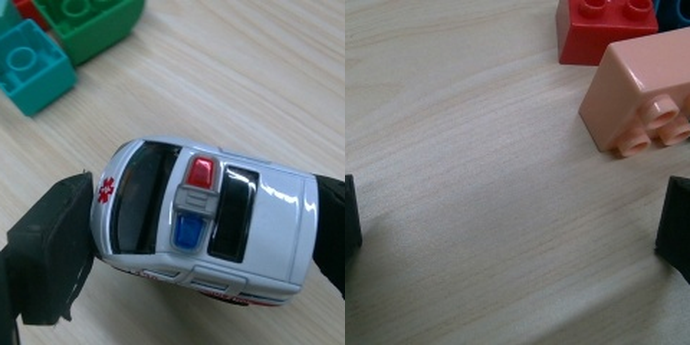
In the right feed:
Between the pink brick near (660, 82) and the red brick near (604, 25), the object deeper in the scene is the red brick.
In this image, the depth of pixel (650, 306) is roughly 0.094 meters.
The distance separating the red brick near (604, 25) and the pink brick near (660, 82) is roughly 0.042 meters.
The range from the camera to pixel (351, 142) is 0.107 meters.
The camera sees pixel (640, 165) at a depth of 0.114 meters.
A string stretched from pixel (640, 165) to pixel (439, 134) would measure 0.072 meters.
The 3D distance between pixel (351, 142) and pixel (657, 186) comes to 0.108 meters.
